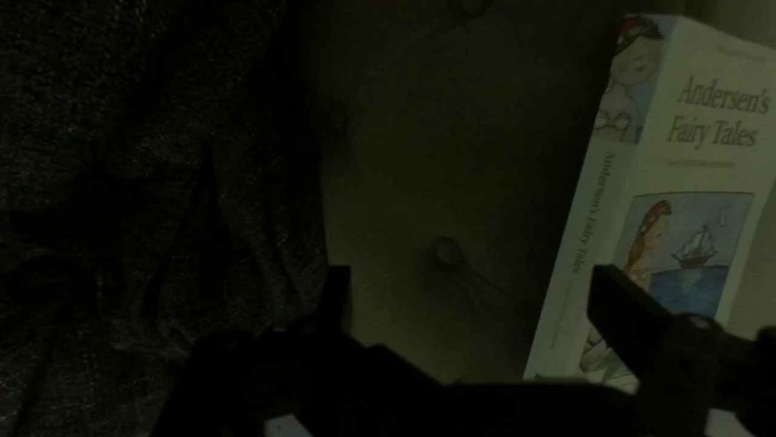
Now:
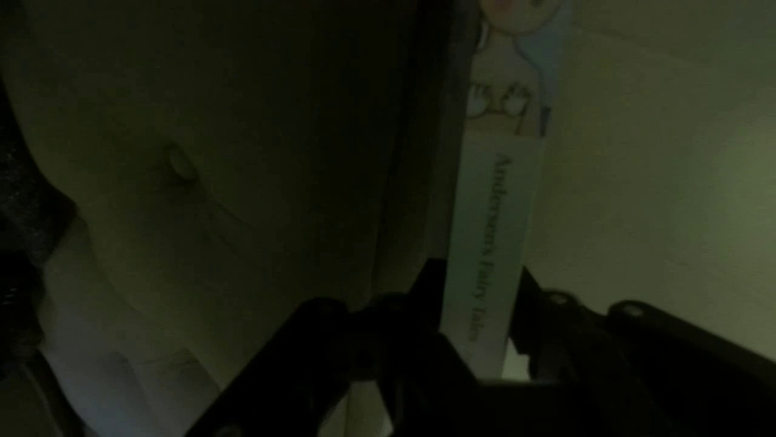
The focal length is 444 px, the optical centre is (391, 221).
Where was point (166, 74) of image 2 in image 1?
[452, 188]
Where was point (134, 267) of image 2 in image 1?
[386, 333]
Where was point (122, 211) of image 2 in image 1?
[386, 288]
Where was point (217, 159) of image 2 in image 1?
[487, 247]
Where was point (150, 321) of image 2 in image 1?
hidden
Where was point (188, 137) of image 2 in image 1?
[462, 231]
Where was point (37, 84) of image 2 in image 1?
[346, 199]
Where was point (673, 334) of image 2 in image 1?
on the gripper
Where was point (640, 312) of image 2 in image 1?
on the gripper
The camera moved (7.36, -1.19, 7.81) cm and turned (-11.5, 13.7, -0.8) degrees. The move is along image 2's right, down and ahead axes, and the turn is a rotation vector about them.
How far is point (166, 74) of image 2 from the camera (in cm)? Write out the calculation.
In image 1: (452, 188)
Lens distortion: small
With the camera's turn undone = (452, 188) rotated by (11.5, -13.7, 0.8) degrees = (346, 96)
Disparity in x = 346 − 166 = 180 px
Pixels from centre = 346 − 391 = -45 px
Depth = (focal length × move right − pixels from centre × move ahead) ÷ disparity = (444 × 7.36 − (-45) × 7.81) ÷ 180 = (3267.84 − (-351.45)) ÷ 180 = 3619.29 ÷ 180 = 20.1 cm
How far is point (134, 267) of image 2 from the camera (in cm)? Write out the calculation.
In image 1: (386, 333)
Lens distortion: small
With the camera's turn undone = (386, 333) rotated by (11.5, -13.7, 0.8) degrees = (278, 242)
Disparity in x = 278 − 134 = 144 px
Pixels from centre = 278 − 391 = -113 px
Depth = (focal length × move right − pixels from centre × move ahead) ÷ disparity = (444 × 7.36 − (-113) × 7.81) ÷ 144 = (3267.84 − (-882.53)) ÷ 144 = 4150.37 ÷ 144 = 28.8 cm
